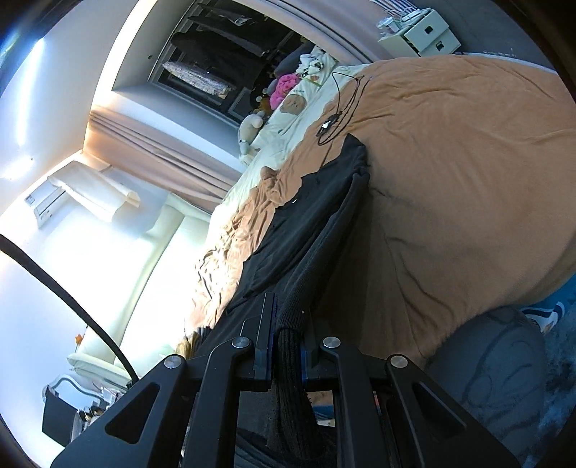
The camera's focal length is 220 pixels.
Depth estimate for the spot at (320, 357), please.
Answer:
Depth: 7.5 cm.
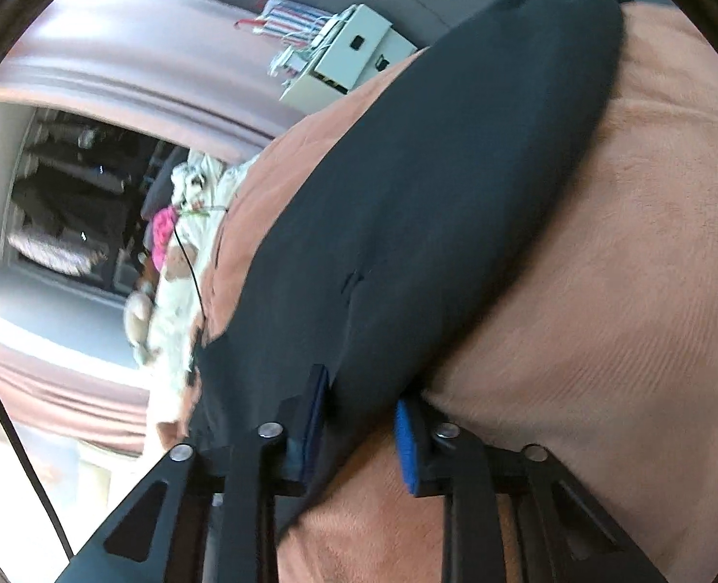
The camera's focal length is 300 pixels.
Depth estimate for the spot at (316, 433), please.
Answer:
Depth: 8.3 cm.
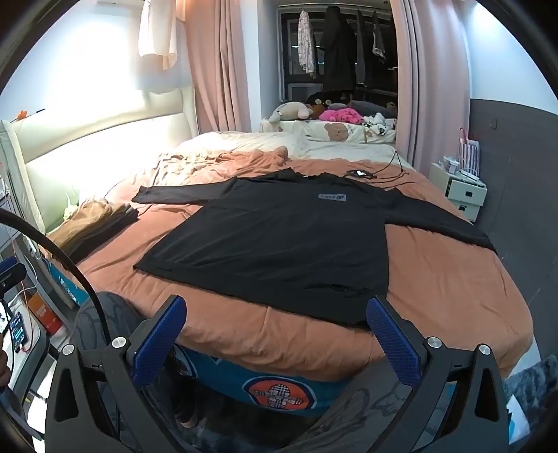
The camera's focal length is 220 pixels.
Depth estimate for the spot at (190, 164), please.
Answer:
Depth: 113.2 cm.
